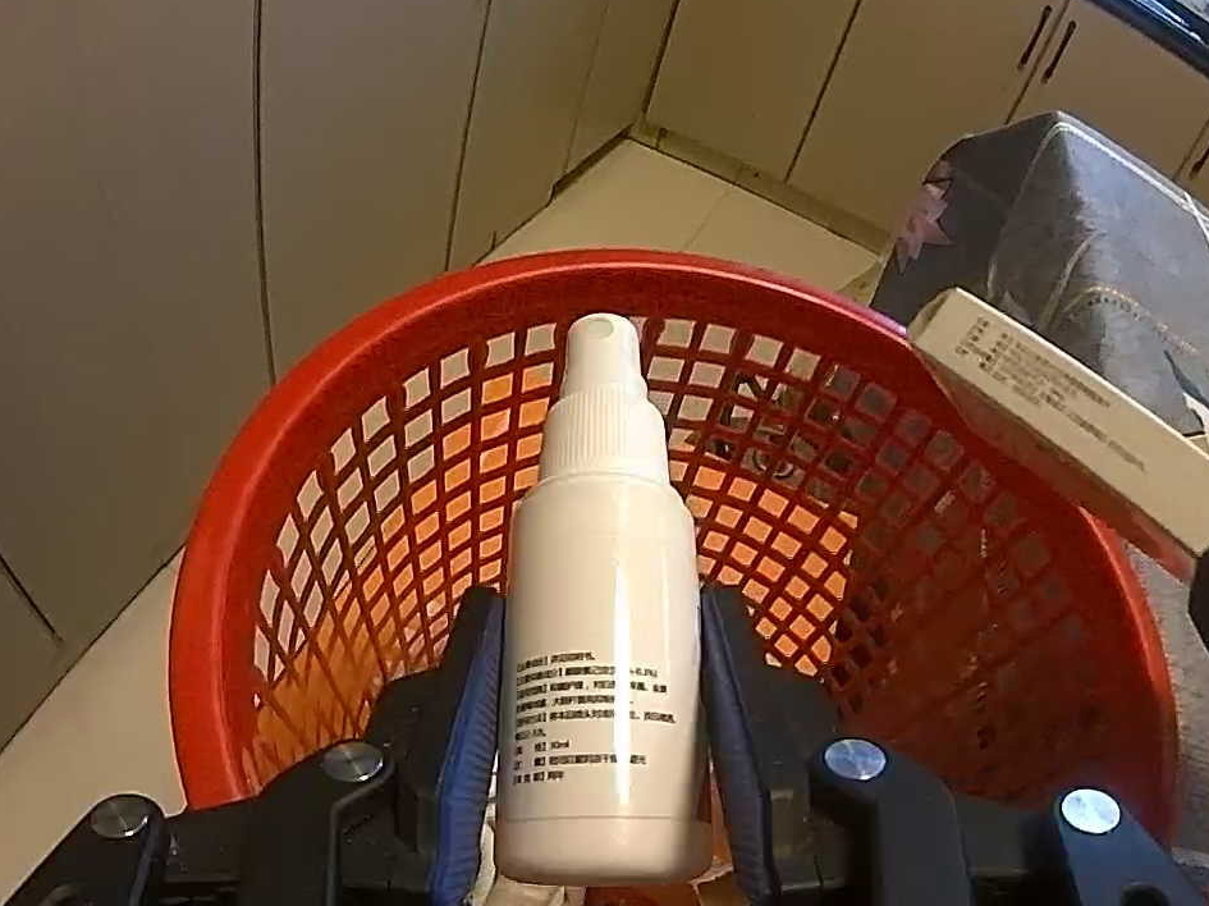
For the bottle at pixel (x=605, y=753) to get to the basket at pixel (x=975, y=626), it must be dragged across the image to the right.
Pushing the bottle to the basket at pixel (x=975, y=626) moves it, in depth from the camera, farther
